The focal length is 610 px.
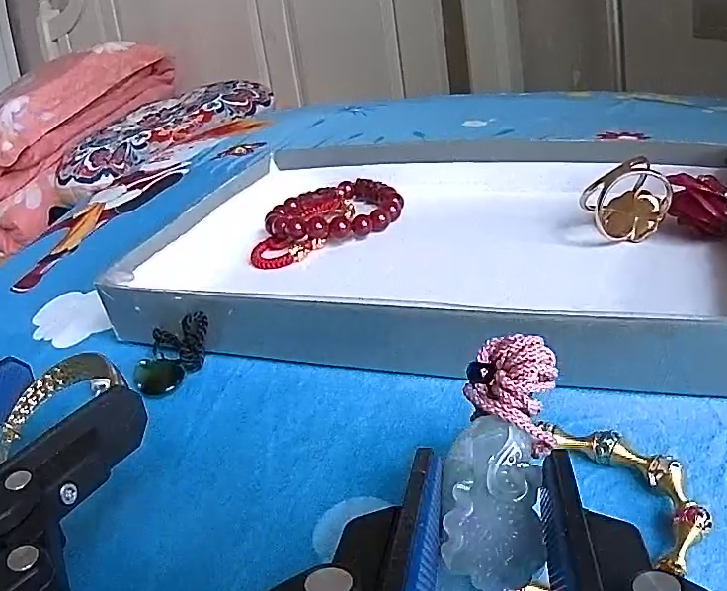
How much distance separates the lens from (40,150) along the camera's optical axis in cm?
107.1

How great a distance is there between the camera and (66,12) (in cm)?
153.8

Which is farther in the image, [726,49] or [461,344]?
[726,49]

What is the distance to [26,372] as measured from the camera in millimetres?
193

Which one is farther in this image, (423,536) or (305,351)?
(305,351)

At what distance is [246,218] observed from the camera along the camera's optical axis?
0.370 meters

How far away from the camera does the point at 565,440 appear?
17.0 centimetres

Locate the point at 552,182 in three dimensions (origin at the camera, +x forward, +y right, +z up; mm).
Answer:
(327, 105, 65)

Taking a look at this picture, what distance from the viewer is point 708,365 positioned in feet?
0.551

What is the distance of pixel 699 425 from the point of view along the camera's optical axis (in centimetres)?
16.7

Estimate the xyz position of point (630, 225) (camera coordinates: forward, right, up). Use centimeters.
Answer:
(26.7, 12.5, 3.4)

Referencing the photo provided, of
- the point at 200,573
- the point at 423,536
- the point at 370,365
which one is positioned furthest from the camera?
the point at 370,365

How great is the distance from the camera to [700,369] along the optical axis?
0.170 metres

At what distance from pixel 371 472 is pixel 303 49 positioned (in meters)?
1.035

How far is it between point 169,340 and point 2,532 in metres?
0.163

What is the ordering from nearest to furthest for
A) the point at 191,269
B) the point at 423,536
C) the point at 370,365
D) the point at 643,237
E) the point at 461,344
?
the point at 423,536 < the point at 461,344 < the point at 370,365 < the point at 643,237 < the point at 191,269

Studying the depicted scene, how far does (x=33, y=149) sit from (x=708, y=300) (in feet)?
3.934

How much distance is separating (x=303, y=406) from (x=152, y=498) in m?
0.066

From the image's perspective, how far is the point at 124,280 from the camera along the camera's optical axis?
293 millimetres

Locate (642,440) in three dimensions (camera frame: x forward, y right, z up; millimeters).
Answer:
(169, 84, -45)

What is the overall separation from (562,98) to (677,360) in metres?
0.400

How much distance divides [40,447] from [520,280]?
200mm

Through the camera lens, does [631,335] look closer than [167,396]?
Yes
